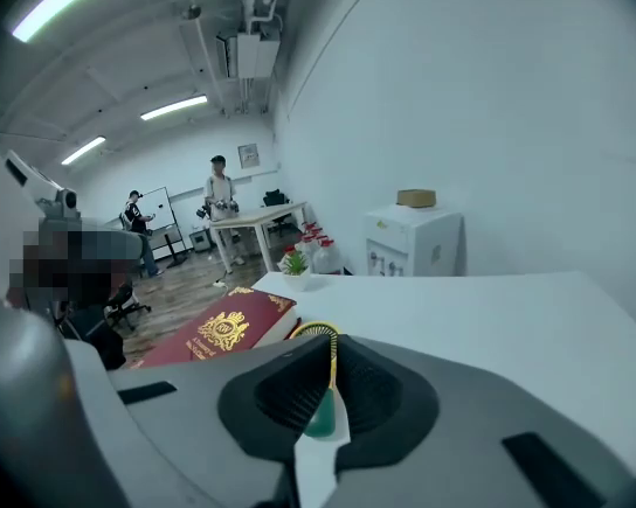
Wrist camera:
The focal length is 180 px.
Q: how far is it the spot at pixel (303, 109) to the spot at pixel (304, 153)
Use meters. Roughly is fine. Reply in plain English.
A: roughly 0.5 metres
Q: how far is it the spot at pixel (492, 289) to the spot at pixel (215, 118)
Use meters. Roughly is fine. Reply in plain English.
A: roughly 5.5 metres
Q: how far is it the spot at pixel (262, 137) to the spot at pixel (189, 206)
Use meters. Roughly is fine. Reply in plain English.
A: roughly 2.6 metres
